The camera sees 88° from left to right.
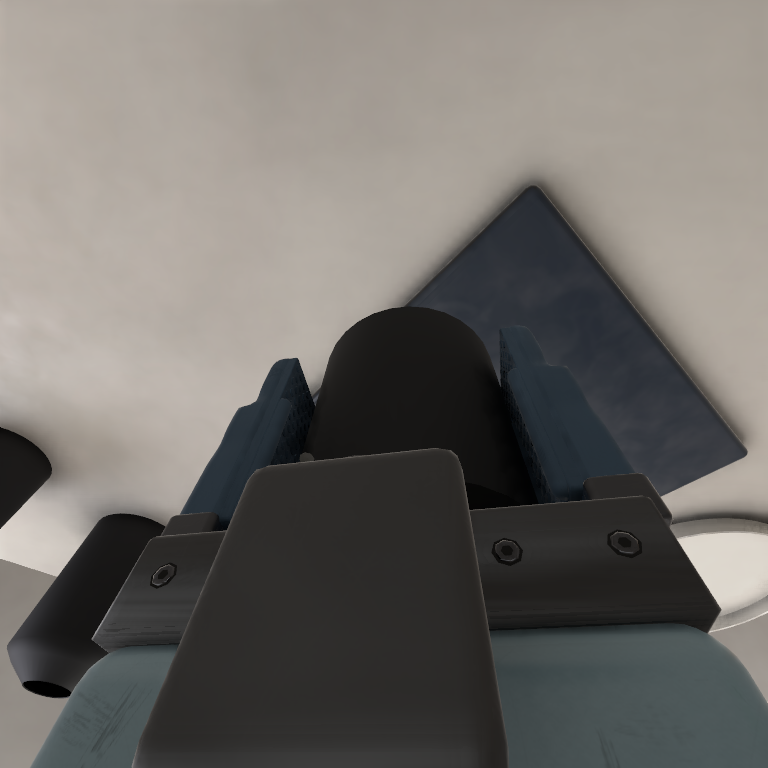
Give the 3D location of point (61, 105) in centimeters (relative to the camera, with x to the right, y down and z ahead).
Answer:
(-21.3, -18.4, 26.2)

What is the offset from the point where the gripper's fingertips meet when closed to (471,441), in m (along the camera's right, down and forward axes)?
(0.017, 0.020, -0.052)

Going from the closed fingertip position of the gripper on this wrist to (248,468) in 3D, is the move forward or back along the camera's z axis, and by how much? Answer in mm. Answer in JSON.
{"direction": "back", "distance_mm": 51}

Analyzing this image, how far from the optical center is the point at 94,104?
0.857ft

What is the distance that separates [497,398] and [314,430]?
64 mm

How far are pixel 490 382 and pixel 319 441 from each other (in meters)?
0.065

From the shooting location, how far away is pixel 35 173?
0.286 meters

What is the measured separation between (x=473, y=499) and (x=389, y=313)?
0.095 m

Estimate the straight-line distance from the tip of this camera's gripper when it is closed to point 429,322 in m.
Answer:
0.023

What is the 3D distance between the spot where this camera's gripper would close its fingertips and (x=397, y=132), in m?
0.193

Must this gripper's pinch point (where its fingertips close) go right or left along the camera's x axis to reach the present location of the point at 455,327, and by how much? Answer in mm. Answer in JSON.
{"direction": "right", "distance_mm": 23}

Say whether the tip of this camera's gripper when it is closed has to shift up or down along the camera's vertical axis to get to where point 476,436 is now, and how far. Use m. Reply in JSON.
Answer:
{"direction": "down", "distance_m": 0.019}

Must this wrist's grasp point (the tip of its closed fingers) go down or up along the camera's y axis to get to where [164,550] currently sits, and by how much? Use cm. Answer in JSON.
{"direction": "down", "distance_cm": 3.7}

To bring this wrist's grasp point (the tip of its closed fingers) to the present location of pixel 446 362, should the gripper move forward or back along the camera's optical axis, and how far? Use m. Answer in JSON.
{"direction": "back", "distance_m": 0.022}

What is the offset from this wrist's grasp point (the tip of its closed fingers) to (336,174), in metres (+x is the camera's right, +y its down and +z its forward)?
(-0.040, -0.143, 0.121)

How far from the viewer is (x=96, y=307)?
34.5cm

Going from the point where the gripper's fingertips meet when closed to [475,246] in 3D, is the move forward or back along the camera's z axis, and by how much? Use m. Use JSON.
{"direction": "forward", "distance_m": 0.133}

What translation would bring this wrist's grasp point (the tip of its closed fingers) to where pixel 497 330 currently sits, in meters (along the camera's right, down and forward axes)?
(0.087, -0.040, 0.169)

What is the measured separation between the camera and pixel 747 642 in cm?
133.4

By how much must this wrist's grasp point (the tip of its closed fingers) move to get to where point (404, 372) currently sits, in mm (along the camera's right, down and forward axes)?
(0, 1, -29)
